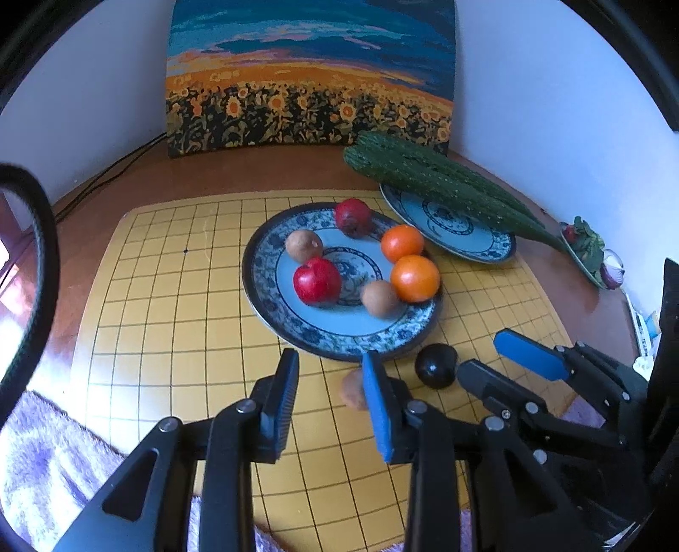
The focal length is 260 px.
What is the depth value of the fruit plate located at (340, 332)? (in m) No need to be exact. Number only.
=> 0.16
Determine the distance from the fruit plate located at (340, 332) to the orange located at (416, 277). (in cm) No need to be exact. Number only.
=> 6
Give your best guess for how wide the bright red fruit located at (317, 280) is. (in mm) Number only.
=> 29
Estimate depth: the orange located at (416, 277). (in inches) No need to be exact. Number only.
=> 6
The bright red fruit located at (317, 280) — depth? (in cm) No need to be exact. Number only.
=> 15
